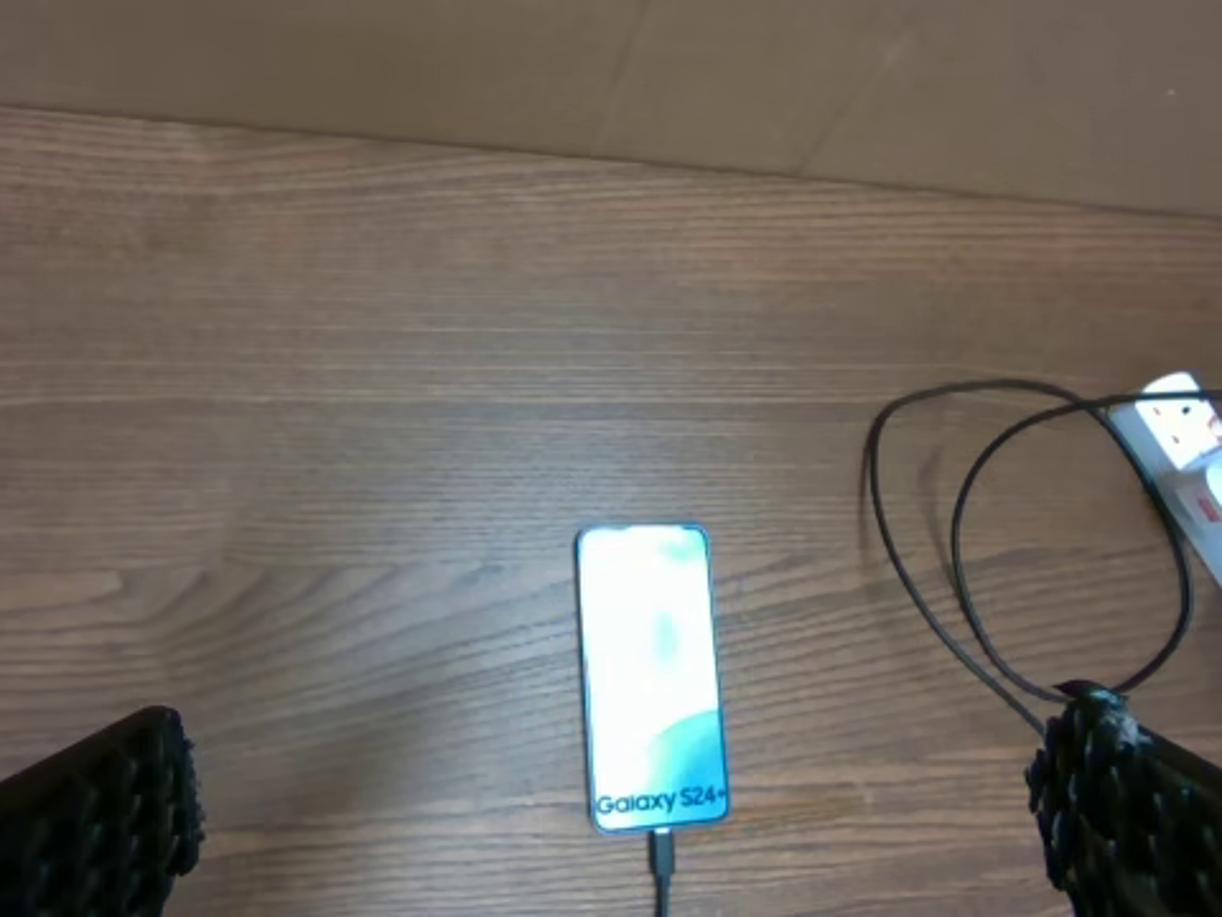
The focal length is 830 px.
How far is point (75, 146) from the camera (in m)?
0.448
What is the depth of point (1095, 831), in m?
0.084
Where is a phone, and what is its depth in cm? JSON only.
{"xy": [655, 722], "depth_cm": 44.1}
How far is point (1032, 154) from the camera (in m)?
0.550
